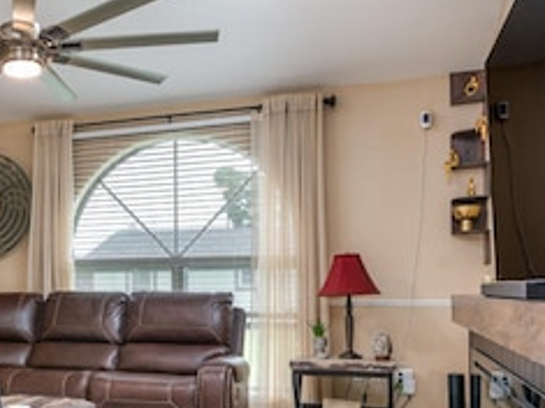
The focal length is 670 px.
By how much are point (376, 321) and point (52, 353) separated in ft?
7.41

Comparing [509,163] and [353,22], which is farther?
[353,22]

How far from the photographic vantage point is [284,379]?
474cm

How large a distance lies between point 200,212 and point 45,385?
71.9 inches

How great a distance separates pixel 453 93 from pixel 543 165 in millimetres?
2482

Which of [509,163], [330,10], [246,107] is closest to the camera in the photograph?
[509,163]

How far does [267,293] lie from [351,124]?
130 centimetres

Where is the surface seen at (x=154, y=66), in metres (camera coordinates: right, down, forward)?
(-0.84, -0.94, 4.68)

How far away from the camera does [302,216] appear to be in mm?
4839

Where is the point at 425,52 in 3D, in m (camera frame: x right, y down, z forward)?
(0.88, -0.91, 4.68)

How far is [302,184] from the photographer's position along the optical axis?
4873 millimetres

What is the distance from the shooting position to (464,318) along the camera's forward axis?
307 centimetres

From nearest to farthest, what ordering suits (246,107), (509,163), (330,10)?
(509,163), (330,10), (246,107)

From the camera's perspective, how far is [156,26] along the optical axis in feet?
13.8

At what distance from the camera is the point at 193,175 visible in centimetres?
522

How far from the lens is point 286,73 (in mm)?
4876

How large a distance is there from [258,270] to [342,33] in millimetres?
1638

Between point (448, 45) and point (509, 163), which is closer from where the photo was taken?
point (509, 163)

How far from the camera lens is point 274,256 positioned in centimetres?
488

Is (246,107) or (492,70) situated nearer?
(492,70)

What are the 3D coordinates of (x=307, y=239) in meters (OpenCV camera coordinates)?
(0.20, 0.26, 4.82)

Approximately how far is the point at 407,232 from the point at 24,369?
2744 millimetres

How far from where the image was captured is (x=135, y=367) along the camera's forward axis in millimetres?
4305
